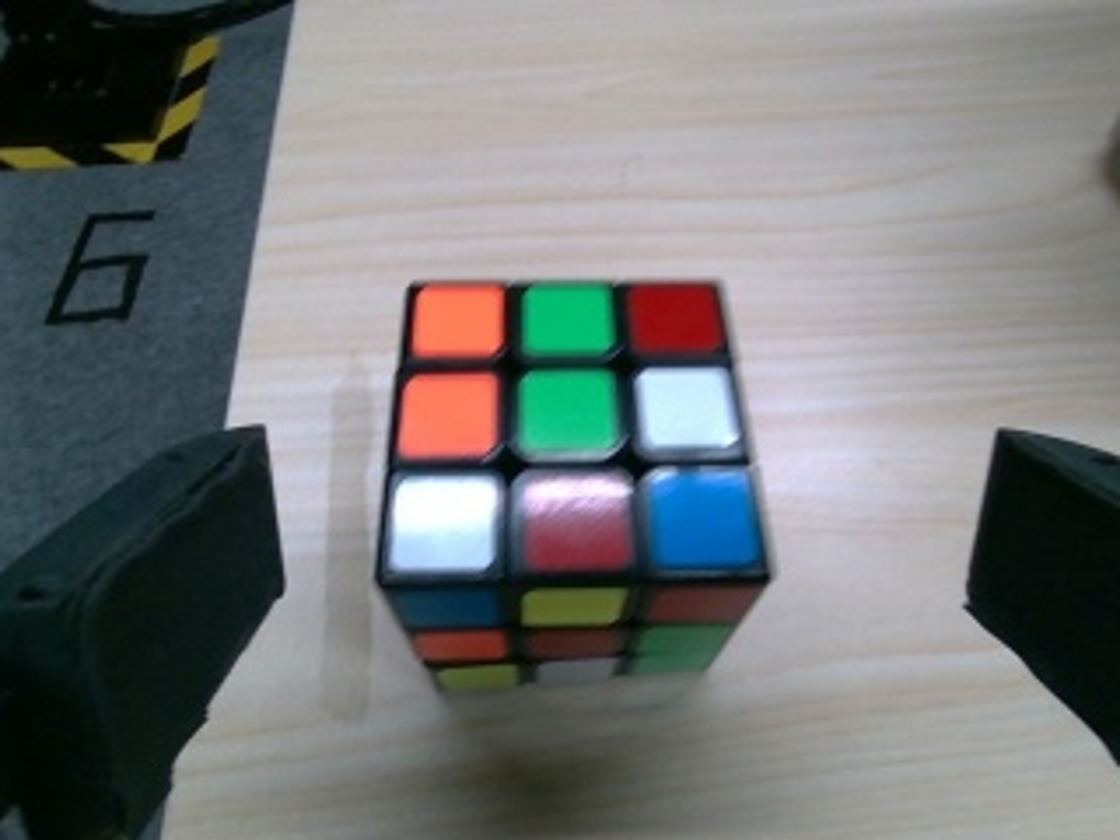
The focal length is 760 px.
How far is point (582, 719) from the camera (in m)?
0.149
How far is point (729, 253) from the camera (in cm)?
21.7
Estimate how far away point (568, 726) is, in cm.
14.9
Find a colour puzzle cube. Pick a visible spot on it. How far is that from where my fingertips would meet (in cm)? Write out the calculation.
Where the fingertips would meet: pixel (621, 471), depth ≈ 11.4 cm
Colour puzzle cube: pixel (575, 551), depth ≈ 10.9 cm
Forward = object depth - fingertip depth = 10.9 - 11.4 = -0.5 cm
Right of the fingertips ≈ -0.7 cm
Down from the fingertips ≈ 1.1 cm
Distance = √(forward² + right² + down²) = √((-0.5)² + (-0.7)² + 1.1²) = 1.4 cm
